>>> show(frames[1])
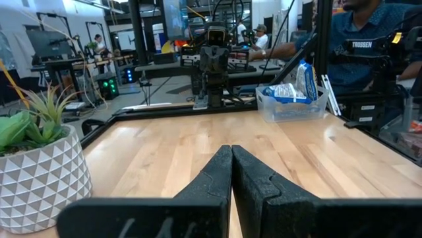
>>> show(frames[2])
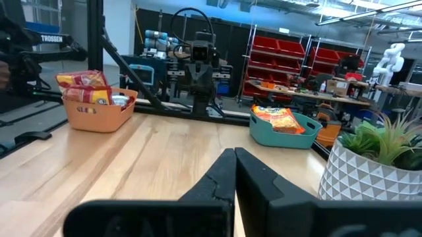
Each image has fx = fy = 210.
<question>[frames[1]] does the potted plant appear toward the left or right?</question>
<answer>left</answer>
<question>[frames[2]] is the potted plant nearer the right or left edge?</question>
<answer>right</answer>
